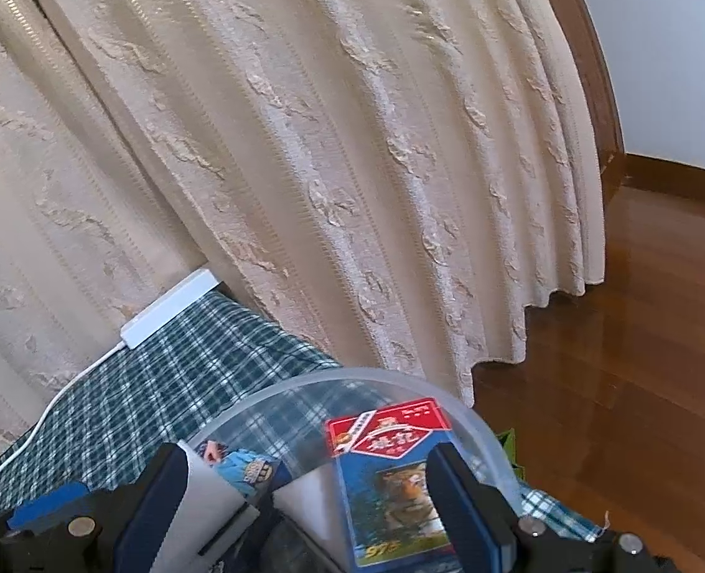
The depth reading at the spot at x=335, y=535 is fourteen centimetres.
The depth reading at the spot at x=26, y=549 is five centimetres.
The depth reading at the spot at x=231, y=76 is forty-four centimetres.
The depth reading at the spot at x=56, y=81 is thirty-five centimetres.
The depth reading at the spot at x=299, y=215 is fifty-five centimetres.
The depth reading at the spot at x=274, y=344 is thirty-five centimetres.
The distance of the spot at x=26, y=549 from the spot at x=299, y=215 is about fifty-three centimetres.
